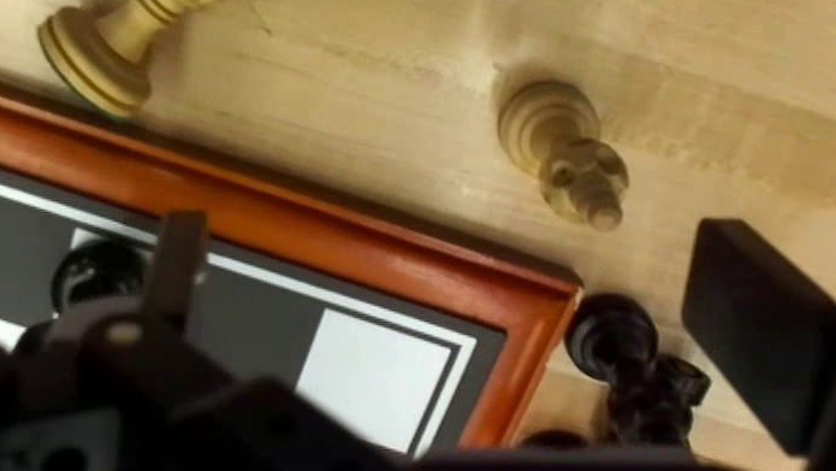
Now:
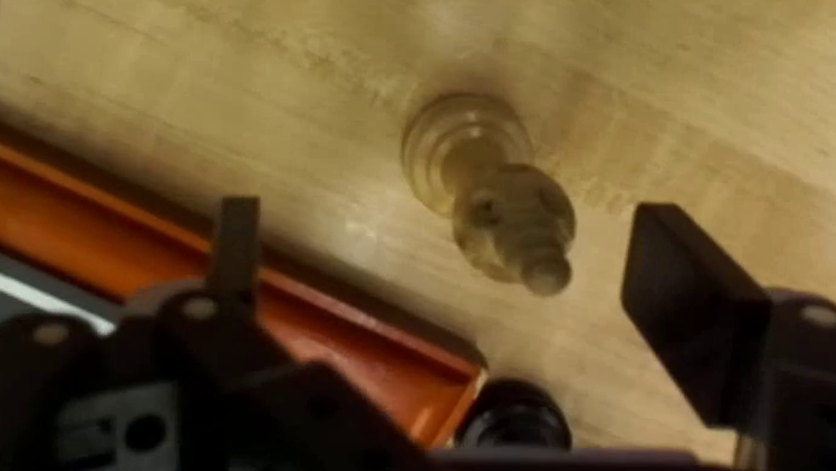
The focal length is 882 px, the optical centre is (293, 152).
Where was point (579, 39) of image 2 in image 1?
[626, 30]
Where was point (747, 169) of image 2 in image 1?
[776, 112]
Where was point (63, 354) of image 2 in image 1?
on the gripper
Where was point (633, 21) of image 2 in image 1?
[667, 11]
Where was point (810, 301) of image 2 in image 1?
on the gripper
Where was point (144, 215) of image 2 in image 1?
[313, 202]
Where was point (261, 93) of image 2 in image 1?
[387, 102]
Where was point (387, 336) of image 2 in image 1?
[503, 271]
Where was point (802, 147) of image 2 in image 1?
[819, 90]
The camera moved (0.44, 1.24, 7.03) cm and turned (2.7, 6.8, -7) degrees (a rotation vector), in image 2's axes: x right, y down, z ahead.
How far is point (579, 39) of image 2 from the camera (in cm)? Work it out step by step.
Match in image 1: (626, 30)
Lens distortion: small
Without the rotation = (626, 30) rotated by (-2.7, -6.8, 7) degrees = (519, 109)
Disparity in y = 109 - 39 = 70 px
Pixels from centre = 109 - 152 = -43 px
Depth = (focal length * move down - pixels from centre * move ahead) / disparity = (882 * 1.24 - (-43) * 7.03) / 70 = (1093.68 - (-302.29)) / 70 = 1395.97 / 70 = 19.9 cm
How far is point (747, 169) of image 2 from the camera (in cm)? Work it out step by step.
Match in image 1: (776, 112)
Lens distortion: small
Without the rotation = (776, 112) rotated by (-2.7, -6.8, 7) degrees = (647, 204)
Disparity in x = 647 - 747 = -100 px
Pixels from centre = 647 - 293 = 354 px
Depth = (focal length * move right - pixels from centre * move ahead) / disparity = (882 * 0.44 - 354 * 7.03) / (-100) = (388.08 - 2488.62) / (-100) = -2100.54 / (-100) = 21.0 cm
